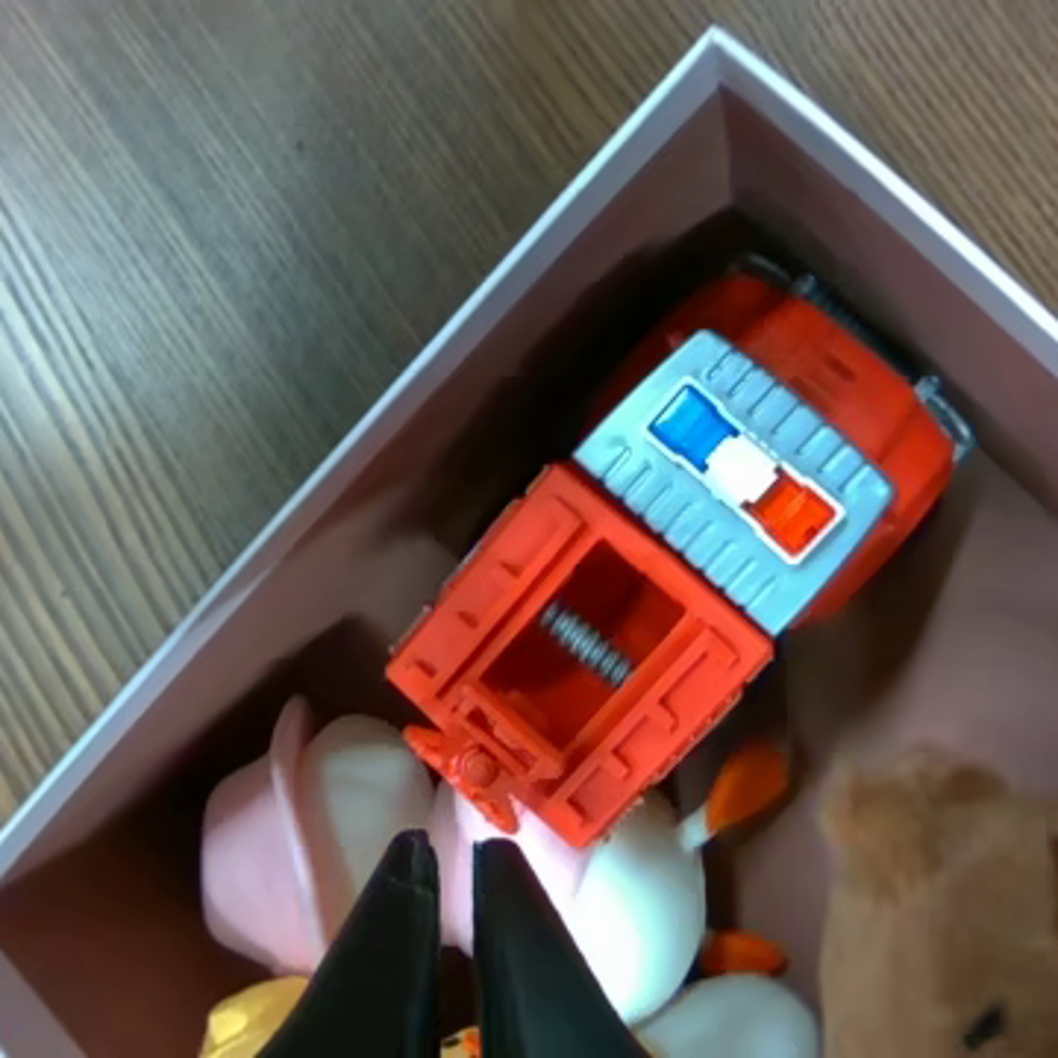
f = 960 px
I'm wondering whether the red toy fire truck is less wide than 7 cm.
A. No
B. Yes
B

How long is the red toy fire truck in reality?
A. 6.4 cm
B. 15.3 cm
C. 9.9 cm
C

